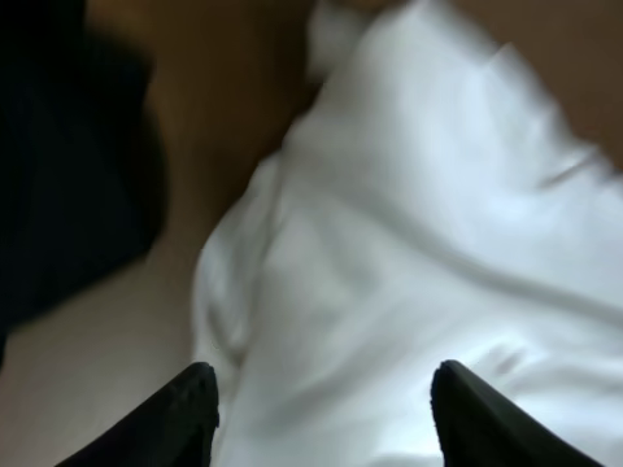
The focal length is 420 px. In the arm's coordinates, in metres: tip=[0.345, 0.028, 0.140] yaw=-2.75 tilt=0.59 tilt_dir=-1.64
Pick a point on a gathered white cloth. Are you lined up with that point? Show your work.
Gathered white cloth: at (440, 235)
Where the gripper would land: (247, 310)
Offset right in the picture ≈ 0.123 m
Offset up in the picture ≈ 0.047 m
Picture right, in the arm's axes = (cos(yaw), sin(yaw)) = (cos(-2.75), sin(-2.75)) = (-0.924, -0.382)
Picture up, in the arm's axes = (-sin(yaw), cos(yaw)) = (0.382, -0.924)
Move = offset right × picture right + offset up × picture up = 0.123 × (-0.924, -0.382) + 0.047 × (0.382, -0.924) = (-0.096, -0.090) m
Target = tip + move = (0.345, 0.028) + (-0.096, -0.090) = (0.249, -0.062) m
Length of the move = √((-0.096)² + (-0.090)²) = 0.132 m
Lined up (within 0.02 m)? 0.132 ≥ 0.02, so no
